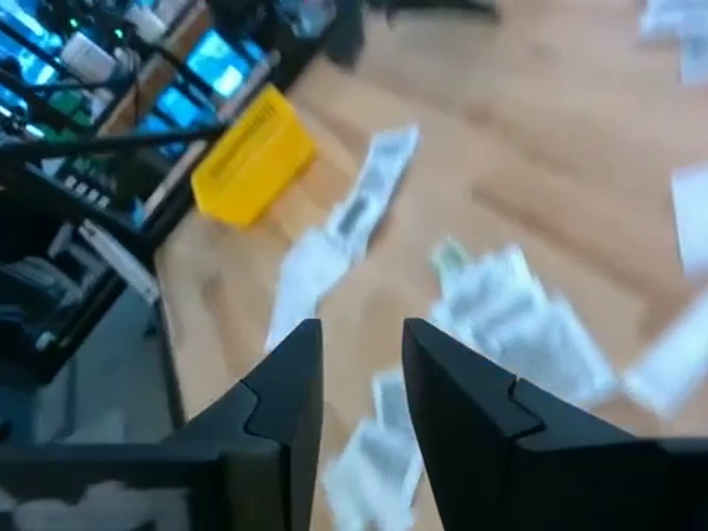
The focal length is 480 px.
Q: Please report how much more distance separates the camera from pixel (x=275, y=93) than from pixel (x=356, y=410).
A: About 218 millimetres.
Q: From this vantage point, how far off is pixel (x=151, y=282)?
A: About 634 millimetres.
Q: Let me know the depth of pixel (x=233, y=410).
A: About 65 millimetres.
Q: Pixel (x=275, y=93) and pixel (x=151, y=282): distance?
A: About 299 millimetres.
Q: Pixel (x=356, y=410) from pixel (x=233, y=410), distance?
A: About 275 millimetres.
Q: Judging by depth only, is pixel (x=337, y=214) nearer to the viewer than pixel (x=304, y=429)? Reply YES or NO.
A: NO.
Q: Pixel (x=580, y=188) — depth?
A: About 302 millimetres.
